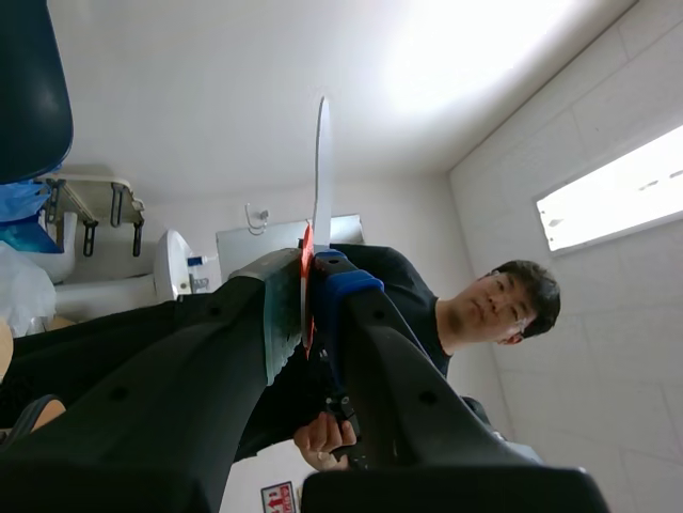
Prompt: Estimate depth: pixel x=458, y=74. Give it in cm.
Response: approximately 179.4 cm

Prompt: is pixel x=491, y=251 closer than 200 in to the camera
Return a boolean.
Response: true

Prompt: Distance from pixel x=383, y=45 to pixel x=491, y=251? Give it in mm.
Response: approximately 1639 mm

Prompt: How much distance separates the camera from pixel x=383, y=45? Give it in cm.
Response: approximately 152.3 cm

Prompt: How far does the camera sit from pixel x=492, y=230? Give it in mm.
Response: approximately 2683 mm

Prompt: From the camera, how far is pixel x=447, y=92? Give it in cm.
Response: approximately 193.1 cm

